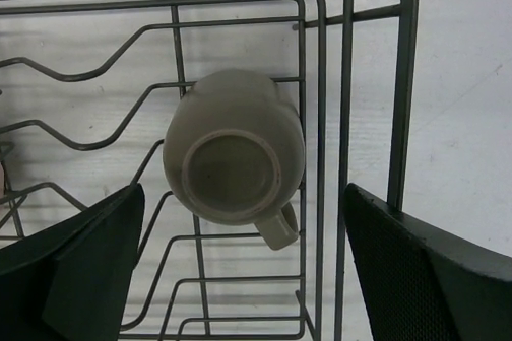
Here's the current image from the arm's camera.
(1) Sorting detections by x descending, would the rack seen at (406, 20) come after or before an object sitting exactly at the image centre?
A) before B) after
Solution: A
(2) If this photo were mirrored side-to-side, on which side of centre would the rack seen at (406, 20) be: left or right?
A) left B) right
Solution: A
